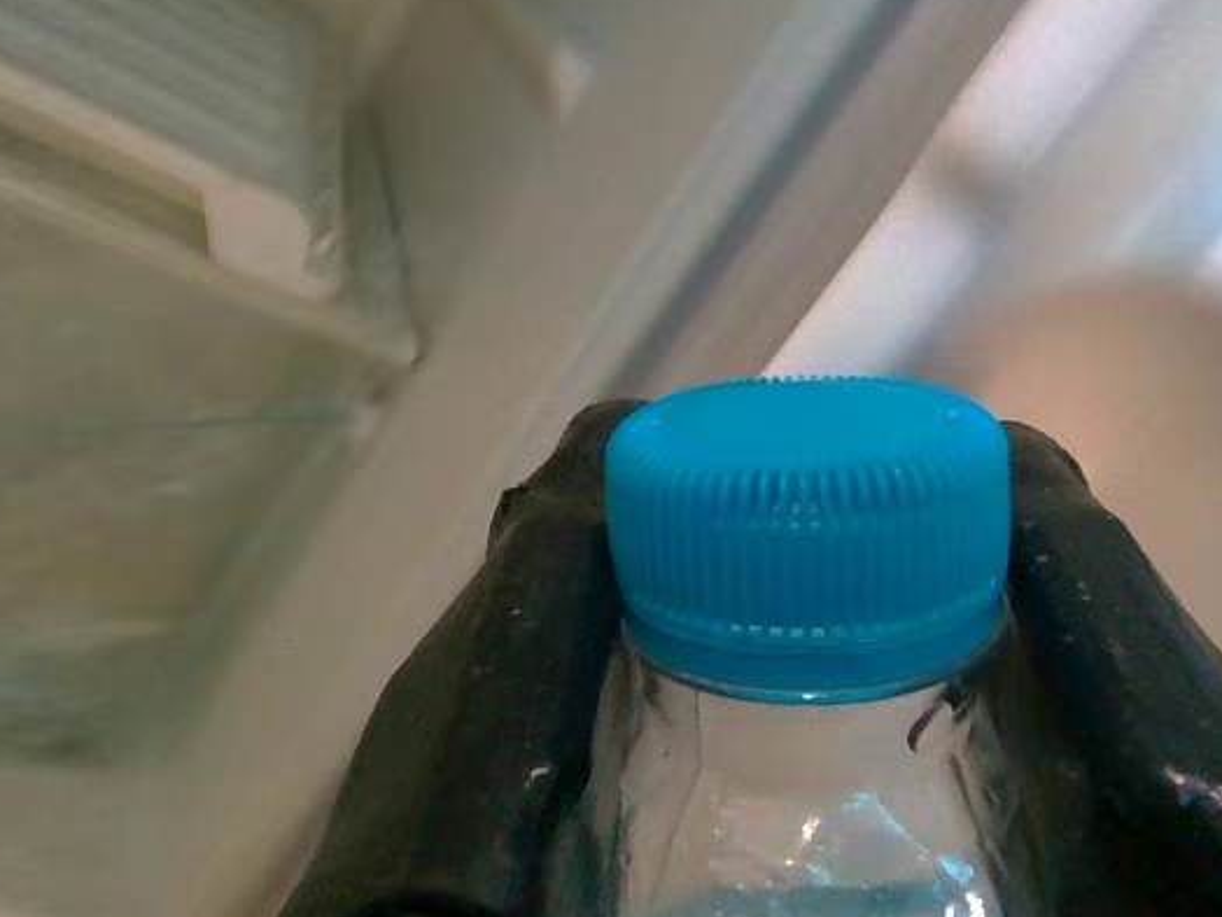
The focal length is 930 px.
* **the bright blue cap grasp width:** 0.03 m.
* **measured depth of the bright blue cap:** 0.06 m.
